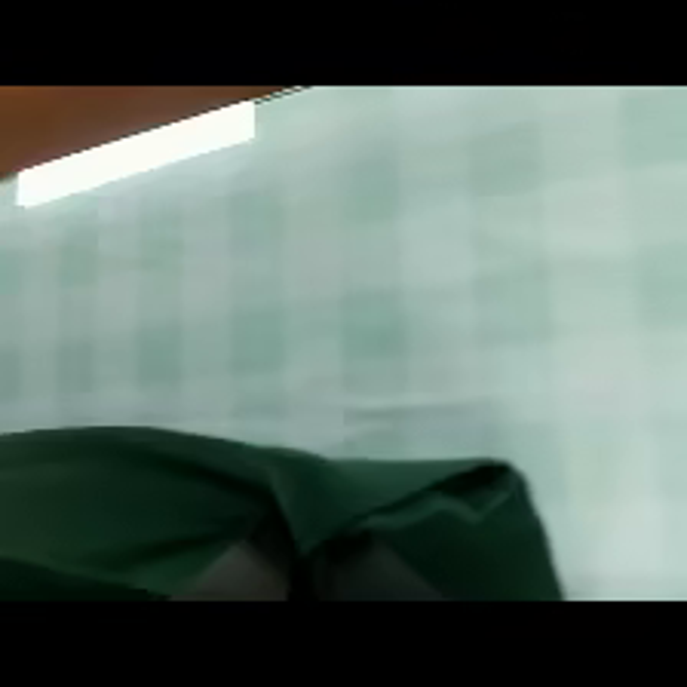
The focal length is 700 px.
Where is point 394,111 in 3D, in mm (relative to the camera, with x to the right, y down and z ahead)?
(57, -160, 417)

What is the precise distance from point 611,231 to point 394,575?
0.272m

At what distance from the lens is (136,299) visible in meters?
0.500

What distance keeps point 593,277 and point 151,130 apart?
0.329 m

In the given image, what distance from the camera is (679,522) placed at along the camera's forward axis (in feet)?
1.031

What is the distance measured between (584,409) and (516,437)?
0.114 ft

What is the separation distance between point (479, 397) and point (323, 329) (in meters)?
0.104

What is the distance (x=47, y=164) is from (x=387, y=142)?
0.972ft

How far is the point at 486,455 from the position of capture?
1.188 ft

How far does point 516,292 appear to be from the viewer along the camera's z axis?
1.206 ft

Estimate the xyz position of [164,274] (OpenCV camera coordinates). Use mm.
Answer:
(-93, -75, 490)

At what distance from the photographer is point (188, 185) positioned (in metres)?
0.489

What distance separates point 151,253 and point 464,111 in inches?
9.07

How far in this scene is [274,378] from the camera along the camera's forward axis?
1.425 feet

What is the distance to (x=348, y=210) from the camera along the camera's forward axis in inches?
16.71

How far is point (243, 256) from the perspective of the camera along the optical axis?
45.8cm

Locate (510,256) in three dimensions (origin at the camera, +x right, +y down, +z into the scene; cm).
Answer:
(11.2, -6.6, 37.2)

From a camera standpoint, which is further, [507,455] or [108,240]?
[108,240]

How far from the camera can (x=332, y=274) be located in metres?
0.423

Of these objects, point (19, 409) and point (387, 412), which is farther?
point (19, 409)

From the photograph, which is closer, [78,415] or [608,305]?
[608,305]
